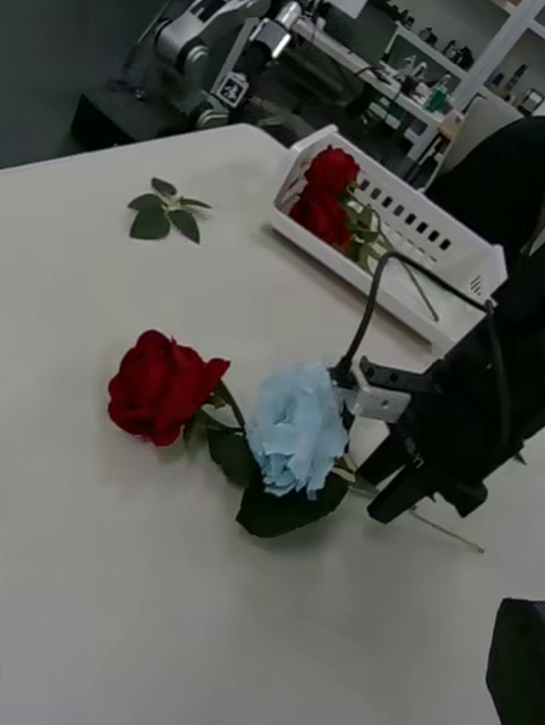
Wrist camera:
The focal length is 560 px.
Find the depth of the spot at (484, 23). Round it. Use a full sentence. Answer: The spot at (484, 23) sits 4.6 m from the camera.
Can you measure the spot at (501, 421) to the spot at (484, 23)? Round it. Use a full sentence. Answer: Between the spot at (501, 421) and the spot at (484, 23), the distance is 5.4 m.
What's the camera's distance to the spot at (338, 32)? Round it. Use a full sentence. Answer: The distance between the lens and the spot at (338, 32) is 2.9 m.
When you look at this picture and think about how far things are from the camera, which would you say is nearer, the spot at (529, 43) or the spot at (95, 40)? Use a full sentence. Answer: From the camera's viewpoint, the closer of the spot at (529, 43) and the spot at (95, 40) is the spot at (95, 40).
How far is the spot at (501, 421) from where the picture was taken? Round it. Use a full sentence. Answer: The spot at (501, 421) has a depth from the camera of 0.4 m.
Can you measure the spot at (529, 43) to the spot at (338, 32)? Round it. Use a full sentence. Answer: The spot at (529, 43) and the spot at (338, 32) sit about 2.7 m from each other.
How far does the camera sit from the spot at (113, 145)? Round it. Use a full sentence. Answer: From the lens, the spot at (113, 145) is about 2.2 m away.
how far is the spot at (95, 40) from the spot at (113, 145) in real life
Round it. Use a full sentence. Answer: The spot at (113, 145) and the spot at (95, 40) are 1.6 m apart.
